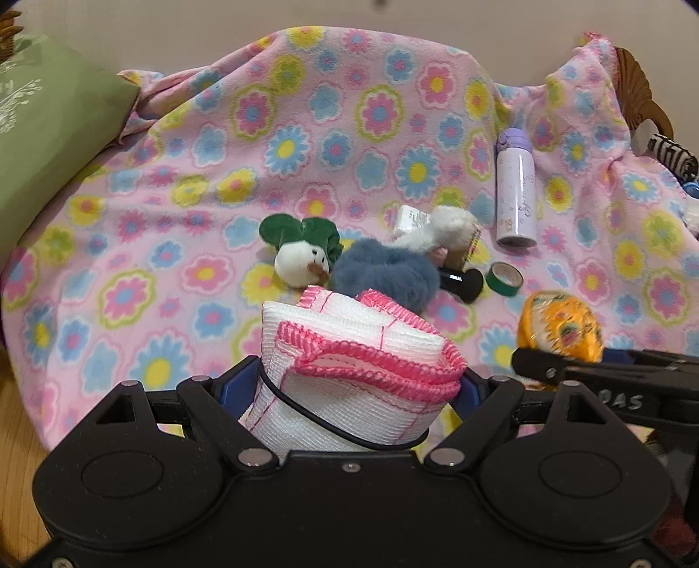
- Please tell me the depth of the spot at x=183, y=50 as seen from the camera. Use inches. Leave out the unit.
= 14.3
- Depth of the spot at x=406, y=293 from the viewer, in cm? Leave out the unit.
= 30.1
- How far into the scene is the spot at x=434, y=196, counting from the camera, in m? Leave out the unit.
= 0.451
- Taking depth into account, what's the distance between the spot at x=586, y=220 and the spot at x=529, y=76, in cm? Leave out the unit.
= 26.5
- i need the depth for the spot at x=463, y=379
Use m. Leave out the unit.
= 0.114
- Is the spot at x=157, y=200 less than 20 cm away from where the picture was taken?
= no
